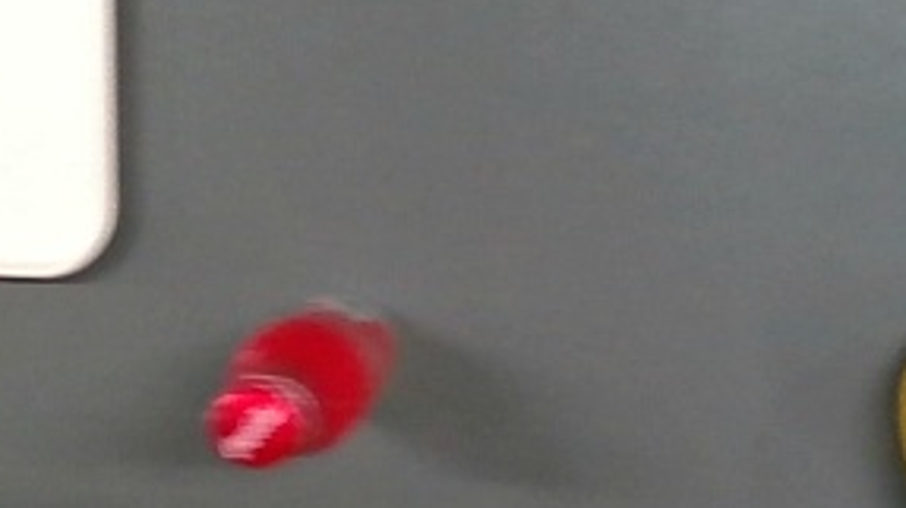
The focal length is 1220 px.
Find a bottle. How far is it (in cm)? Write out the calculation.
Pixel: (304, 380)
Edge pixels: (235, 354), (362, 418)
Size in pixels = √((362 - 235)² + (418 - 354)²) = 142 px
Physical size ≈ 5.2 cm
Depth = focal length × physical size / size in pixels = 1220 × 5.2 / 142 = 44.7 cm
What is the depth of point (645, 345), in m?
0.544
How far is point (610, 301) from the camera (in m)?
0.541
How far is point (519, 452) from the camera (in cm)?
55.7
